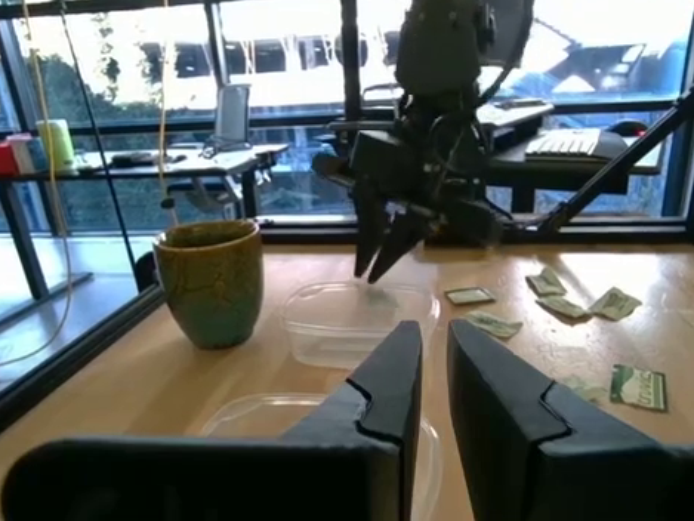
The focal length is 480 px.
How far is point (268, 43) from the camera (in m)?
3.089
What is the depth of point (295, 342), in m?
0.435
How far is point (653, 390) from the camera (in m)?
0.384
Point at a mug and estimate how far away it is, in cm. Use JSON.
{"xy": [209, 253], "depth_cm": 43.0}
